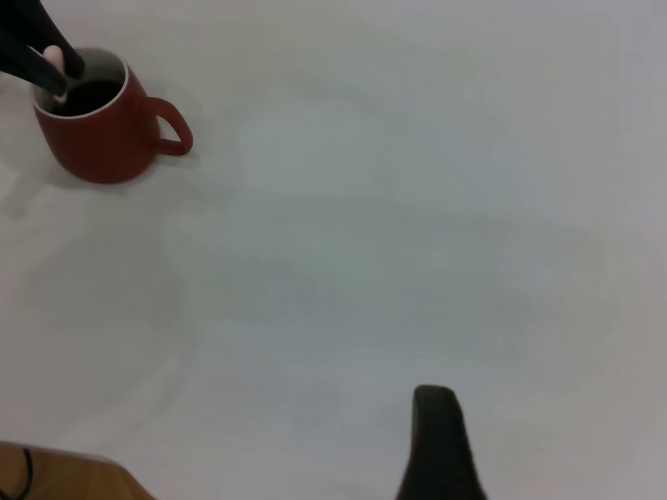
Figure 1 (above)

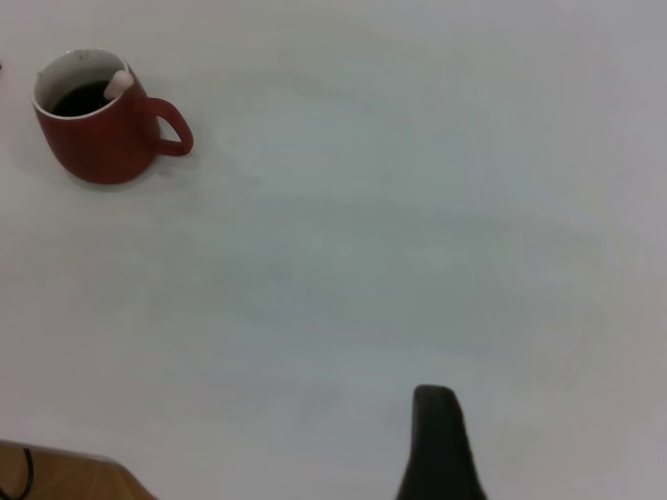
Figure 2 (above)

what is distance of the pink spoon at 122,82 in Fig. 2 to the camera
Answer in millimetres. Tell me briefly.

523 mm, roughly.

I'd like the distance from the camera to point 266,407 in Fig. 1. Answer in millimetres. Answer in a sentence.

The depth is 485 mm.

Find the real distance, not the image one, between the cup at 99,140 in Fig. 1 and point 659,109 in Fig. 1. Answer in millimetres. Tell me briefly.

Looks like 528 mm.

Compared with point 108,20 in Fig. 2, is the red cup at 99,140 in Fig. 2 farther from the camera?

no

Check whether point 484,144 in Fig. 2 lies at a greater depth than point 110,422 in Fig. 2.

yes

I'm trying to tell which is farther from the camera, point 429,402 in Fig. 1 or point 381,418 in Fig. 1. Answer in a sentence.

Point 381,418 in Fig. 1 is further away.

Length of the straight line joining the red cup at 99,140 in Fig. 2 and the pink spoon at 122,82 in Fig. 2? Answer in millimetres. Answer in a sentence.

I'd say 53 mm.

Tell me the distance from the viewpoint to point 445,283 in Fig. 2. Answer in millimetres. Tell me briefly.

About 536 mm from the camera.

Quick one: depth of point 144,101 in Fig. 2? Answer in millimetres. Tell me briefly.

Somewhere near 538 mm.

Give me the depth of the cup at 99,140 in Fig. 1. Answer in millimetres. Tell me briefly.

Roughly 539 mm.

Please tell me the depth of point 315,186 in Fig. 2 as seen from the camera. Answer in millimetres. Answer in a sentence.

It's about 588 mm away.

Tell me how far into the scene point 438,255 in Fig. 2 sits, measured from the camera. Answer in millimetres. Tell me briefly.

549 mm or so.

